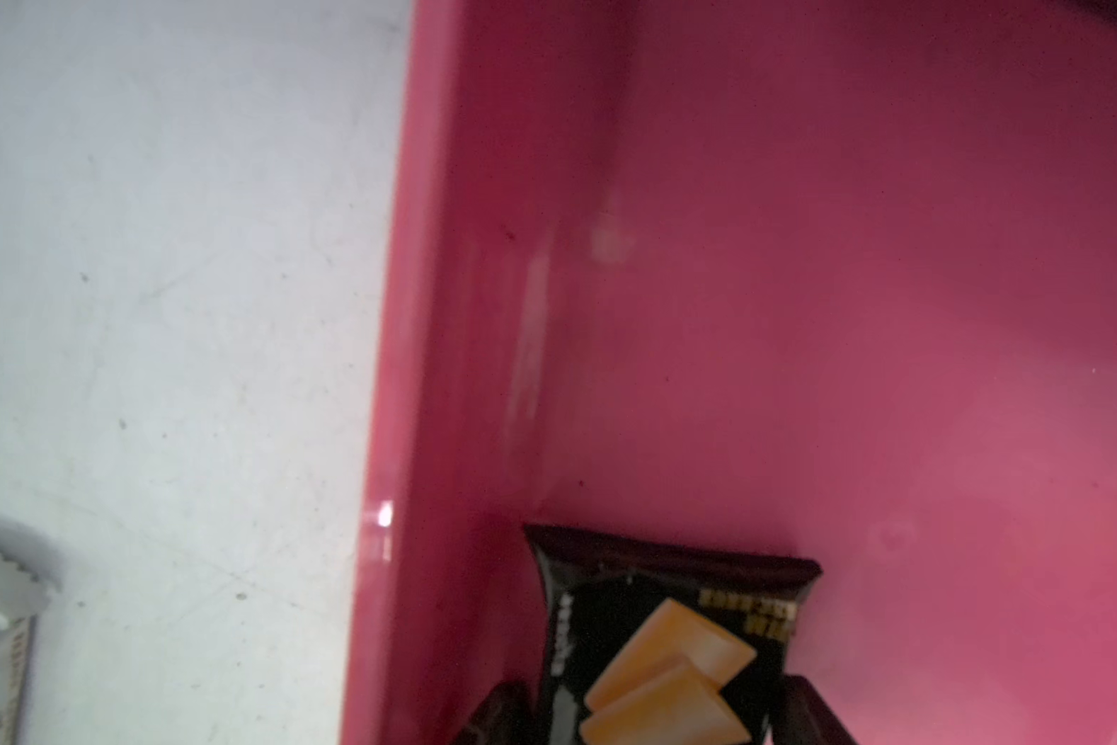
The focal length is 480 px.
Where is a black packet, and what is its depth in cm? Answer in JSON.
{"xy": [668, 621], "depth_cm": 7.2}
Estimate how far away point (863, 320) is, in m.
0.091
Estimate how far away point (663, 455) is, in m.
0.091
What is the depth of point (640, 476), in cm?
9.2
